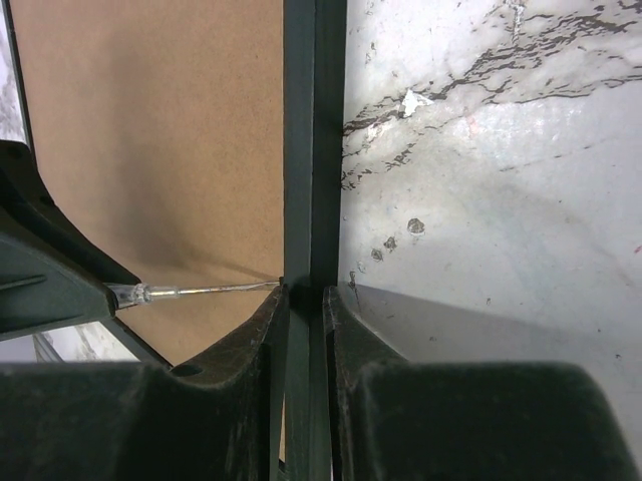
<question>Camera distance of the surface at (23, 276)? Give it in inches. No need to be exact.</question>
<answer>7 inches</answer>
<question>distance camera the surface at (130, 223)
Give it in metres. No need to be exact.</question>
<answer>0.26 metres</answer>
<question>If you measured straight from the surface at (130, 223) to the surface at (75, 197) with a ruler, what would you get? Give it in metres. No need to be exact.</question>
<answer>0.12 metres</answer>
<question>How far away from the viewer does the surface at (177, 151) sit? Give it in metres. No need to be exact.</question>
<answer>0.20 metres</answer>
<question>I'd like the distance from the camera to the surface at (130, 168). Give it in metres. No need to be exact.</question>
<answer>0.25 metres</answer>
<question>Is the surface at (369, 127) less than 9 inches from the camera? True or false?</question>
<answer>true</answer>
